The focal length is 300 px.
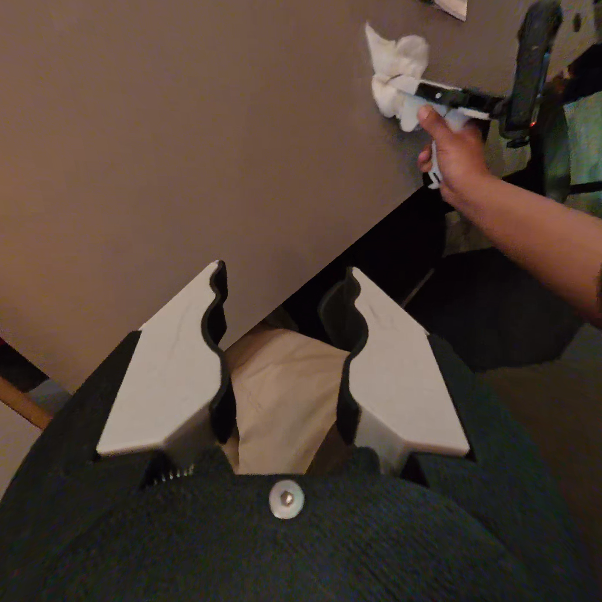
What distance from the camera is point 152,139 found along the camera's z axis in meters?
0.30

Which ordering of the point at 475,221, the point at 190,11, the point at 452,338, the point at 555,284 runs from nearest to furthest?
the point at 190,11
the point at 555,284
the point at 475,221
the point at 452,338

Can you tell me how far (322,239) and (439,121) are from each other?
0.22 meters

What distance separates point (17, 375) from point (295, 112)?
1.382 ft

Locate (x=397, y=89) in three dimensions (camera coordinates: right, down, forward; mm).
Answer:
(132, -293, 410)

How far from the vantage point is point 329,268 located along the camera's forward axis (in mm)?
646

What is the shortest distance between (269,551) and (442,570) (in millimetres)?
25

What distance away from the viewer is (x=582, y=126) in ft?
7.29

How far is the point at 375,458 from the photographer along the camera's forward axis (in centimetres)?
6.1

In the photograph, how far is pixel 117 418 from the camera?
66 millimetres

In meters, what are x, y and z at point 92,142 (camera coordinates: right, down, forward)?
(-0.198, -0.150, 0.272)

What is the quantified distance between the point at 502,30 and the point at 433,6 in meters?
0.19

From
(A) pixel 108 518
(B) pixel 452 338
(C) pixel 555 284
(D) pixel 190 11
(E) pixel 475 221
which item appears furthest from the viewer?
(B) pixel 452 338

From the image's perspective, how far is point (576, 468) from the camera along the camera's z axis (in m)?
0.17

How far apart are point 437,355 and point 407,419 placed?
0.03m

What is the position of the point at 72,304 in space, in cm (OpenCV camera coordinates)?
(-22.7, 0.3, 28.5)

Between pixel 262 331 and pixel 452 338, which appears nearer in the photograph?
pixel 262 331

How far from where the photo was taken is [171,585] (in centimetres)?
4.1

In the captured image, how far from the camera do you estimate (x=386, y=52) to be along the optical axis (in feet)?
1.33

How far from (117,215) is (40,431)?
214 millimetres

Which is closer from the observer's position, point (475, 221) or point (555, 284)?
point (555, 284)

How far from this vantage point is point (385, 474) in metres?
0.07

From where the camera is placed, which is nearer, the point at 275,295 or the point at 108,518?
the point at 108,518
